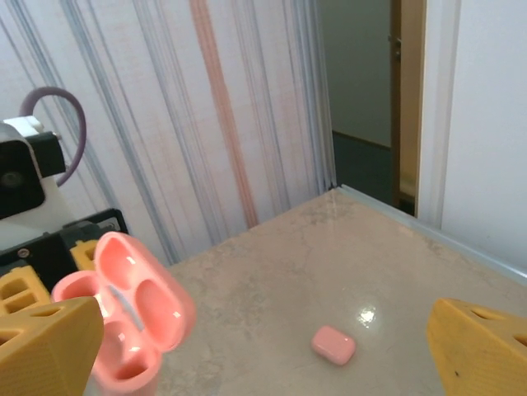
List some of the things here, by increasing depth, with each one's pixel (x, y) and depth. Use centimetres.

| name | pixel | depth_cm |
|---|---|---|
| pink eraser | [337, 346] | 46.3 |
| wooden door | [408, 20] | 62.5 |
| striped curtain | [209, 121] | 73.7 |

